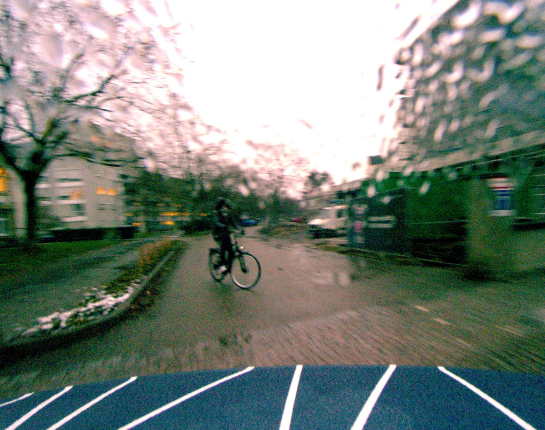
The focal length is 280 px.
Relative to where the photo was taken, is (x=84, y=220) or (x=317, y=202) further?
(x=84, y=220)

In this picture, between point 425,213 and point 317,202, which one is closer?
point 425,213

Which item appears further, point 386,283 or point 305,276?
point 305,276

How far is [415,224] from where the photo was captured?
30.2 ft

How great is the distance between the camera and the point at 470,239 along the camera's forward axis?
16.1ft

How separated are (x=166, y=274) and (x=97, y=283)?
162 cm

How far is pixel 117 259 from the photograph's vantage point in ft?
38.5

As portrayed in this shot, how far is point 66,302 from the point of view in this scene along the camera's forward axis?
5741 mm

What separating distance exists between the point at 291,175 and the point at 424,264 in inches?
987

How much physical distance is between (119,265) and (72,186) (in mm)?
52332

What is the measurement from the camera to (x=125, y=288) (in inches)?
247

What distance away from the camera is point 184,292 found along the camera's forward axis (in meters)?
6.13

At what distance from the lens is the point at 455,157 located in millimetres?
21155

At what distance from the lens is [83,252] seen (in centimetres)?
1478

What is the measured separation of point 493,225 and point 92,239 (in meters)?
28.6

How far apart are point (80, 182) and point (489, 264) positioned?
61144 millimetres

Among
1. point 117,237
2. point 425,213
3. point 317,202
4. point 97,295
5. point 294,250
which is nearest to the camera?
point 97,295

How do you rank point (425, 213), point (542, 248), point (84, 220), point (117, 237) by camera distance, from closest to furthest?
point (542, 248)
point (425, 213)
point (117, 237)
point (84, 220)

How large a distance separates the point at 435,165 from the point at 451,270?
21.4 metres

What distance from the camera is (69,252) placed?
14.9 m

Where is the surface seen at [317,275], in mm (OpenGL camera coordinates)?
(1180, -1526, -6785)

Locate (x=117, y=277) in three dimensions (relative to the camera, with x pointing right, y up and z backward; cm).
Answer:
(-421, -175, -808)

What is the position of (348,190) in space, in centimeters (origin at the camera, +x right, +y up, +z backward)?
(1153, 362, -4000)
